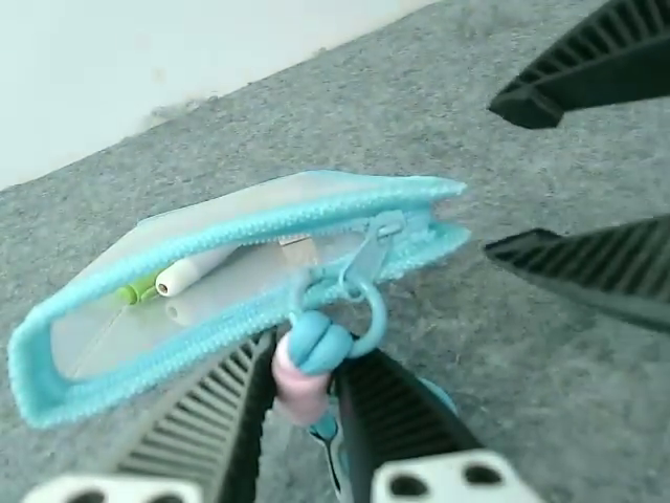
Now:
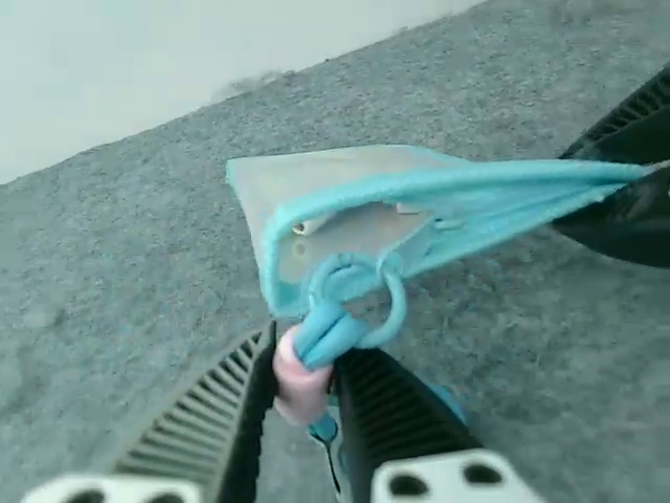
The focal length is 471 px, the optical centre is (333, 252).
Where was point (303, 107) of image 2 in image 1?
[227, 132]
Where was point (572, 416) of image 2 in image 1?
[490, 409]
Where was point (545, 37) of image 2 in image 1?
[453, 51]
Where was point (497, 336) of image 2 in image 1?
[419, 340]
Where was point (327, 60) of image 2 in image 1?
[249, 83]
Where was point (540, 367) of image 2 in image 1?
[459, 366]
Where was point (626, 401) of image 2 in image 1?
[538, 390]
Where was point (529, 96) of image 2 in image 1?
[440, 108]
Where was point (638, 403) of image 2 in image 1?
[549, 391]
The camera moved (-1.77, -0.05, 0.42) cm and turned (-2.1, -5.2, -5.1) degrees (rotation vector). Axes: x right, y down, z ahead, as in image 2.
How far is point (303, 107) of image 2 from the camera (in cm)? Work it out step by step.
In image 1: (227, 132)
Lens distortion: small
Corrected for the turn = (227, 132) rotated by (2.1, 5.2, 5.1) degrees = (282, 108)
Parallax in x = 282 − 303 = -21 px
Pixels from centre = 282 − 333 = -51 px
Depth = (focal length × move right − pixels from centre × move ahead) / parallax = (471 × (-1.77) − (-51) × 0.42) / (-21) = (-833.67 − (-21.42)) / (-21) = -812.25 / (-21) = 38.7 cm
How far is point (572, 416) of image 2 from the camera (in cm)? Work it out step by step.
In image 1: (490, 409)
Lens distortion: small
Corrected for the turn = (490, 409) rotated by (2.1, 5.2, 5.1) degrees = (522, 410)
Parallax in x = 522 − 572 = -50 px
Pixels from centre = 522 − 333 = 189 px
Depth = (focal length × move right − pixels from centre × move ahead) / parallax = (471 × (-1.77) − 189 × 0.42) / (-50) = (-833.67 − 79.38) / (-50) = -913.05 / (-50) = 18.3 cm
